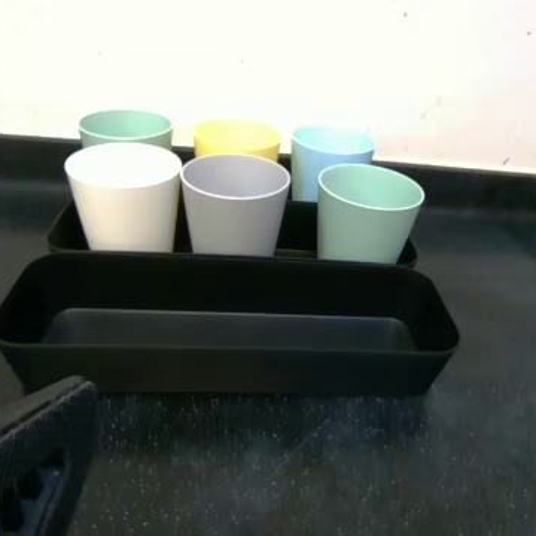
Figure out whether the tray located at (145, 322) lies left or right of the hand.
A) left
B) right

A)

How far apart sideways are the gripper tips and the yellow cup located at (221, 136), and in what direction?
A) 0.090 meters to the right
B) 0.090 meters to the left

B)

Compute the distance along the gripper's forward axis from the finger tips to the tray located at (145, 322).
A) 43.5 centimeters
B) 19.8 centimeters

B)

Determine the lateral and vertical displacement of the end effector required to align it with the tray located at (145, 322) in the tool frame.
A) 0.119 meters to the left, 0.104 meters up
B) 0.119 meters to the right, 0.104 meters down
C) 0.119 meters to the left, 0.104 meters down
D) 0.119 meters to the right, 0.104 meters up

C)

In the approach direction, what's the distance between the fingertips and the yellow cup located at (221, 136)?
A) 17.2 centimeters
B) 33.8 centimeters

B)

